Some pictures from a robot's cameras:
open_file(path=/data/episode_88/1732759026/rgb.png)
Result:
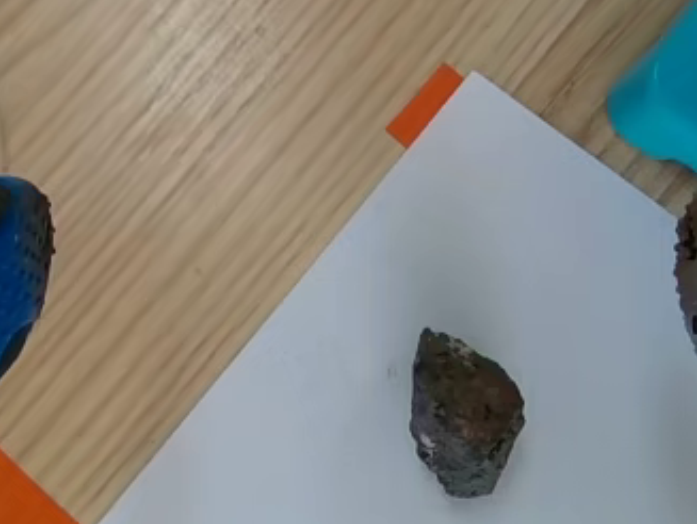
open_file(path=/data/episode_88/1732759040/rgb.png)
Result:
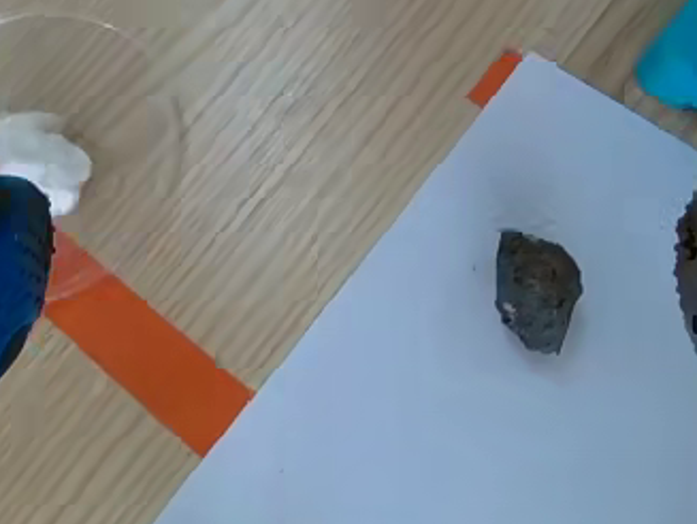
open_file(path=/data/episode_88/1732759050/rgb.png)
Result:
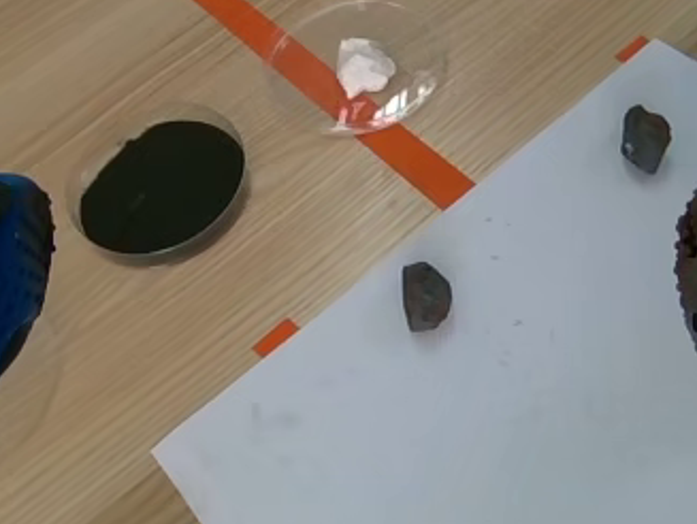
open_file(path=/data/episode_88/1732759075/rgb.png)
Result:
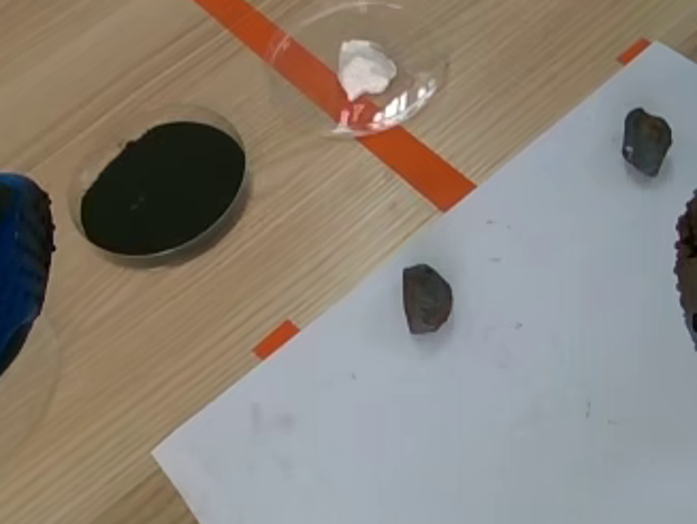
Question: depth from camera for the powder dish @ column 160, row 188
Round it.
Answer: Around 16 in.

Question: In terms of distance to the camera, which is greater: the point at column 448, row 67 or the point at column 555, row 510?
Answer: Probably the point at column 448, row 67.

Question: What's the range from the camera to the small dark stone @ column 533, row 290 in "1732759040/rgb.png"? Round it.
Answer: It's roughly 8 in from the lens.

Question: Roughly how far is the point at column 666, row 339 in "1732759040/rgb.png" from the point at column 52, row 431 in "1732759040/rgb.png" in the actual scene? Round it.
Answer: That's roughly 6 in.

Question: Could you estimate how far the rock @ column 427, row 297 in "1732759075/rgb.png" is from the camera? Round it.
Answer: The camera is 13 in from the rock @ column 427, row 297 in "1732759075/rgb.png".

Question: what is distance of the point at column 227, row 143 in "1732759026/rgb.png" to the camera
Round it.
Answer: That's 7 in.

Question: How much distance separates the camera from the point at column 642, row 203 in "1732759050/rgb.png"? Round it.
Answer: 14 in or so.

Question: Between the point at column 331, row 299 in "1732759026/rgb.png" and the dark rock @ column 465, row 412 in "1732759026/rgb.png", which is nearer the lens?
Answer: The nearer one is the dark rock @ column 465, row 412 in "1732759026/rgb.png".

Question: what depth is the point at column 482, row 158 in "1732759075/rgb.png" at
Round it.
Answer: Looks like 15 in.

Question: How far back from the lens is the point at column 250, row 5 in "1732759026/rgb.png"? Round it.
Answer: Maybe 7 in.

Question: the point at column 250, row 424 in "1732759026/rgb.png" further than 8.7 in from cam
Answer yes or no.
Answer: no

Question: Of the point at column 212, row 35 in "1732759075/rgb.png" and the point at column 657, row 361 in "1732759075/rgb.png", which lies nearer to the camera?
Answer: the point at column 657, row 361 in "1732759075/rgb.png"

